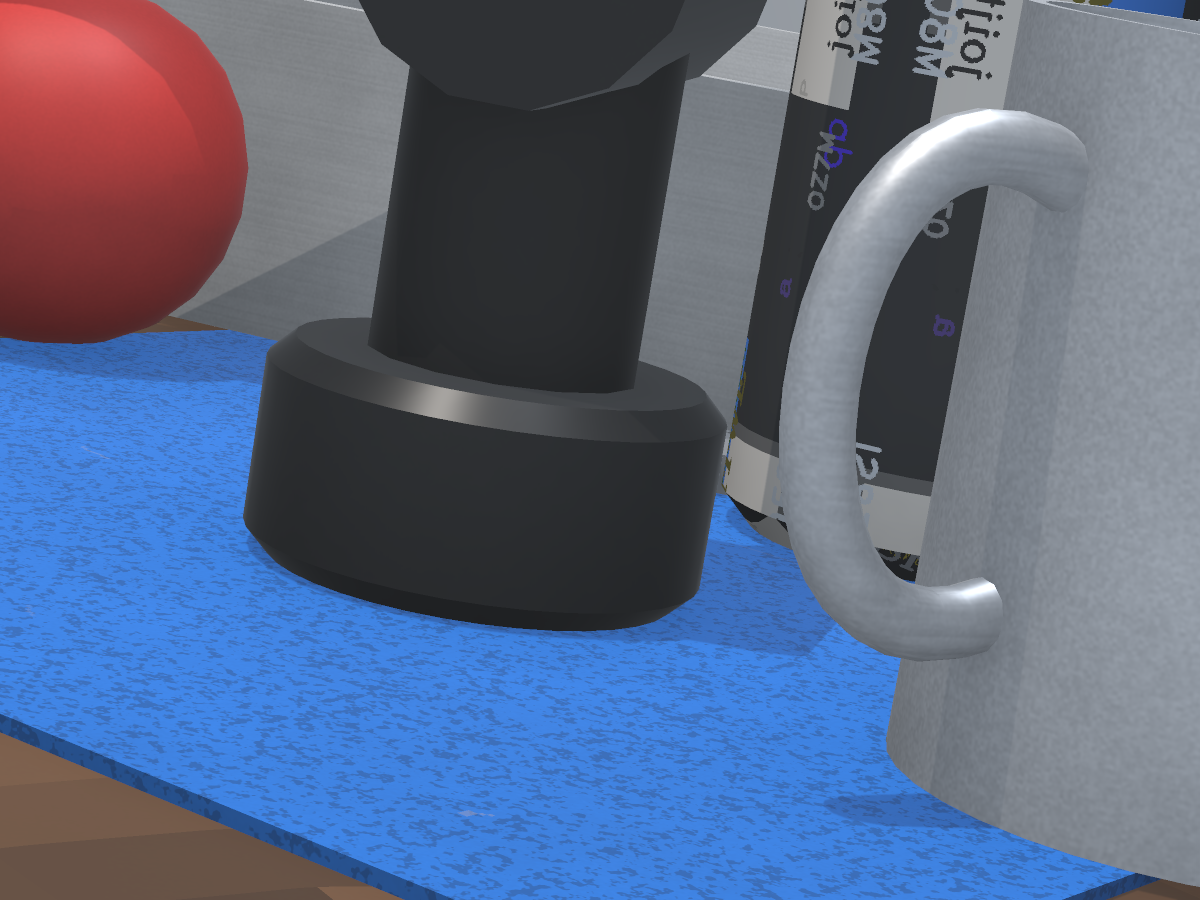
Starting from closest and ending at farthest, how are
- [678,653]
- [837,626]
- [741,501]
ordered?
[678,653] → [837,626] → [741,501]

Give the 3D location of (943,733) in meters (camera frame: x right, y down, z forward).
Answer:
(0.046, 0.038, 0.432)

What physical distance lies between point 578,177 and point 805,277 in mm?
90

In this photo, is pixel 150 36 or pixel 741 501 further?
pixel 150 36

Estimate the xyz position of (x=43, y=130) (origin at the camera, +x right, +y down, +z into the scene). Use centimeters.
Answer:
(-10.7, -6.2, 61.6)

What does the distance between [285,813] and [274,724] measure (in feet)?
0.12

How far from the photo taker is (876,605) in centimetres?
41.1

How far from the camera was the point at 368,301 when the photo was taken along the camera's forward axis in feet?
2.29

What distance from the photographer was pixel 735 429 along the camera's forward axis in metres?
0.59

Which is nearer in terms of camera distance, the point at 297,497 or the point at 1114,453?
the point at 1114,453

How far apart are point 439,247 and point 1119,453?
0.415ft

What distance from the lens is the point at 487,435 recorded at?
18.75 inches

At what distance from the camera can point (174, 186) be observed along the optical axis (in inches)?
24.77

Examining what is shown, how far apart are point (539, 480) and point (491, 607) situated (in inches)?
0.82

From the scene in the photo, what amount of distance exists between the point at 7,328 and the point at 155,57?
0.204 ft

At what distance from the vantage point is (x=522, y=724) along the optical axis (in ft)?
1.43

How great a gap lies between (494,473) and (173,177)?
17.5 cm

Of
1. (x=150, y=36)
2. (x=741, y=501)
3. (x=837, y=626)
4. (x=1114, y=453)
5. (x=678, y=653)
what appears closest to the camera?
(x=1114, y=453)

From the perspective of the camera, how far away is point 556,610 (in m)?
0.48

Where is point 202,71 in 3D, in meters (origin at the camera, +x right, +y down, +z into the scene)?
(-0.080, -0.076, 0.641)

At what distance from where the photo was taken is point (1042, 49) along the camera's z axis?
422mm

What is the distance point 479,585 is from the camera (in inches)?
18.92
